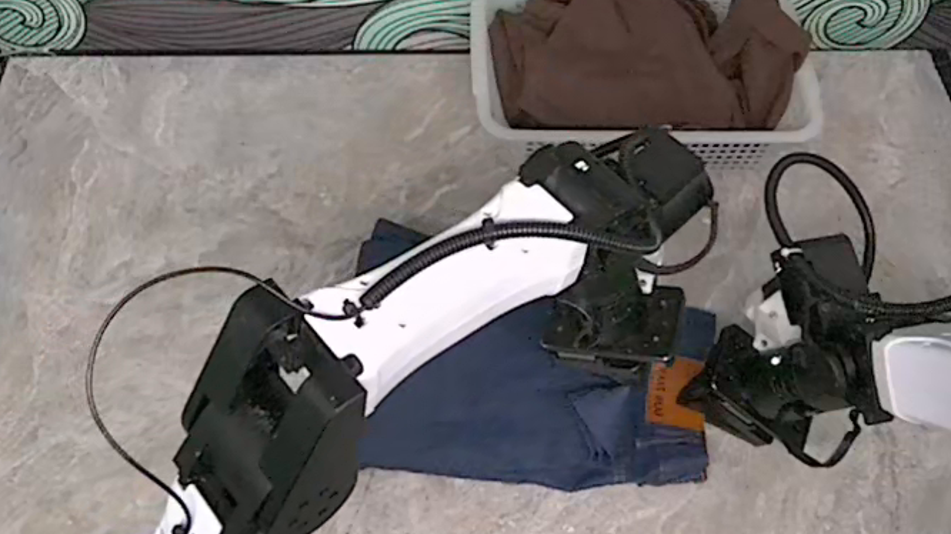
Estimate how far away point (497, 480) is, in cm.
89.2
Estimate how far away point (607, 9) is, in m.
1.152
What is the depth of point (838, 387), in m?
0.711
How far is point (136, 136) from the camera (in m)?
1.169
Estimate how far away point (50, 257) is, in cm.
106.1
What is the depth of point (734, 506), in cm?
89.9
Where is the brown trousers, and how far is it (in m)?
(596, 43), 1.135 m
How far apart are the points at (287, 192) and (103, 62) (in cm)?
31.3
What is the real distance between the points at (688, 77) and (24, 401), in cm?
73.8
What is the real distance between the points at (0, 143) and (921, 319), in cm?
94.3
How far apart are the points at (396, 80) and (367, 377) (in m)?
0.713
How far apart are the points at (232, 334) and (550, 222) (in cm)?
20.2
